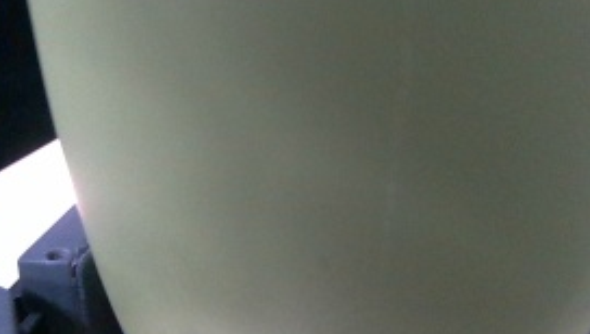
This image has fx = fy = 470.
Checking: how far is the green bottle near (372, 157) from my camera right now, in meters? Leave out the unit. 0.04
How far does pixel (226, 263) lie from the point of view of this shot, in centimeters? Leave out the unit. 5
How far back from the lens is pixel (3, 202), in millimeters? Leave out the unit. 392
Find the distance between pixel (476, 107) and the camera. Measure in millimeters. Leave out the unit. 41
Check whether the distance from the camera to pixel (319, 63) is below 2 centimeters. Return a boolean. False
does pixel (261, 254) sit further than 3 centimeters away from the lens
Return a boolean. True
